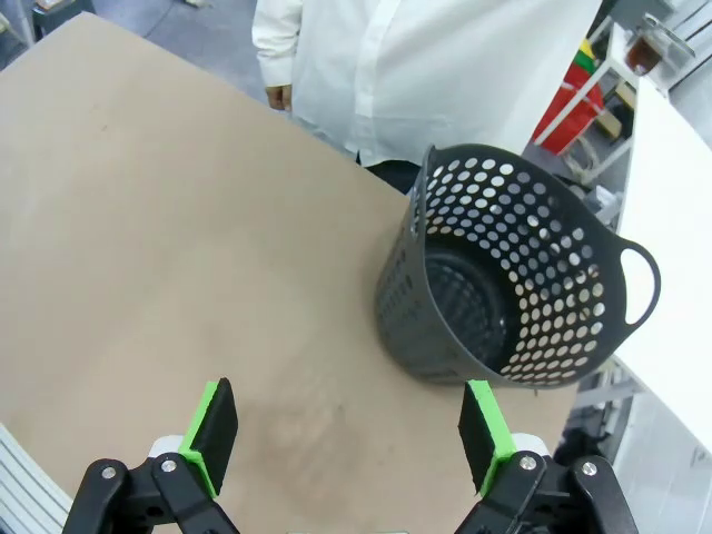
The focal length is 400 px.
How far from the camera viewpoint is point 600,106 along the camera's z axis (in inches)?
68.67

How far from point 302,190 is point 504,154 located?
0.904 ft

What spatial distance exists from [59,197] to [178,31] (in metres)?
1.819

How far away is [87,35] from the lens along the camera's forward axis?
0.562m

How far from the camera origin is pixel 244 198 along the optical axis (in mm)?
518

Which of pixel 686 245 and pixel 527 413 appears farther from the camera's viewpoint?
pixel 686 245

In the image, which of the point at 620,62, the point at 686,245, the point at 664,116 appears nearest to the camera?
the point at 686,245

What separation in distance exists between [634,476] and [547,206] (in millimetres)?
1565

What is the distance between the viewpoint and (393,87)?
550 millimetres

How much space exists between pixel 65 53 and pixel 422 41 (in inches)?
25.98

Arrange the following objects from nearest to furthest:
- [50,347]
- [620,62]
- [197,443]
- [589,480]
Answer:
[589,480]
[197,443]
[50,347]
[620,62]

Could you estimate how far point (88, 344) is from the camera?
403 mm

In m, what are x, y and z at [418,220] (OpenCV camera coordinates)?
(0.048, -0.045, 0.305)

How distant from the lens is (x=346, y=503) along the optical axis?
0.415m

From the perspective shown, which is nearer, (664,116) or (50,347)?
(50,347)

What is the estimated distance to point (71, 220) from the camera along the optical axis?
0.447 metres

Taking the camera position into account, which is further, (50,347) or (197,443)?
(50,347)

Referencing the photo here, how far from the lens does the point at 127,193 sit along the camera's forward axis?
0.480m

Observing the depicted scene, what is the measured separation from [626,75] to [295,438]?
1982mm

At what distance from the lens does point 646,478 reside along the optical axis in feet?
3.910

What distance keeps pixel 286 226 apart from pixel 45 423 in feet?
1.323

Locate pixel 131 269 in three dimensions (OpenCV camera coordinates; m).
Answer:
(-0.279, -0.011, 0.448)

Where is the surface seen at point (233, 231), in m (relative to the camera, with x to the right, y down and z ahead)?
(-0.158, -0.060, 0.498)
